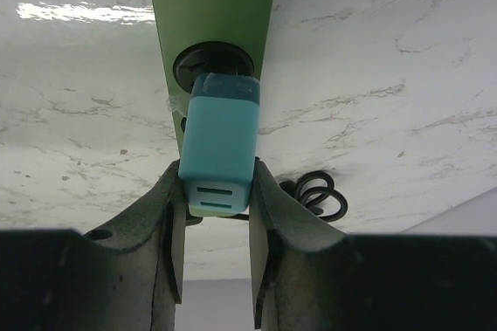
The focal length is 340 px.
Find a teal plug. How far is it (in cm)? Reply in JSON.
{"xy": [216, 168], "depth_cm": 11.6}
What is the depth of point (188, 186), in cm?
12.0
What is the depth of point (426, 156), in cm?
32.1
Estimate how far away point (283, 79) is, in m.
0.213
